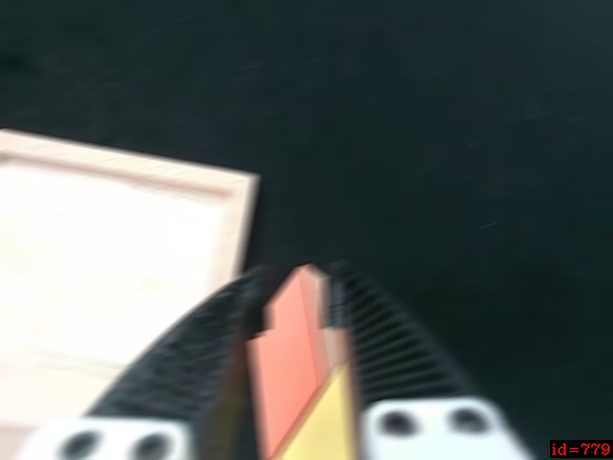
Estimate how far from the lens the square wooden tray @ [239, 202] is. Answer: Approx. 7.9 in
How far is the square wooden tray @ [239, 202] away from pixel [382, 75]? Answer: Approx. 4.6 in
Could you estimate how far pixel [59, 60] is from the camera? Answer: Approx. 8.6 in
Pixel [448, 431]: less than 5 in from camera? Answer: Yes
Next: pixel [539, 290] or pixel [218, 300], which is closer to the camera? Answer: Pixel [218, 300]
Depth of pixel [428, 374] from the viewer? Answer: Approx. 3.5 in
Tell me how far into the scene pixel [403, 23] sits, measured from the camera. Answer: Approx. 10.6 in
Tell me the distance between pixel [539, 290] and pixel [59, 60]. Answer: Approx. 10.4 in
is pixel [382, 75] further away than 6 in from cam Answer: Yes
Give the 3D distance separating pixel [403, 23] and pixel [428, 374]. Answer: Approx. 9.4 in
